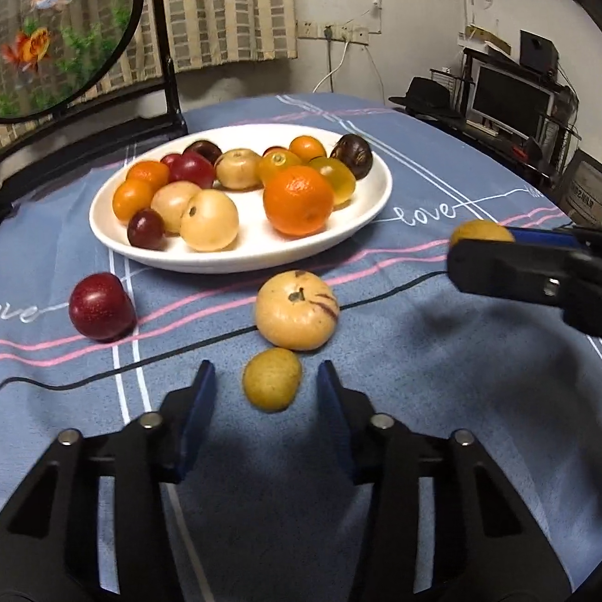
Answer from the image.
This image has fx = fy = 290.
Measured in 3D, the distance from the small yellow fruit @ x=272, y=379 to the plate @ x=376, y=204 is twelve centimetres.
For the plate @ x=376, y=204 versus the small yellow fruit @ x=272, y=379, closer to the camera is the small yellow fruit.
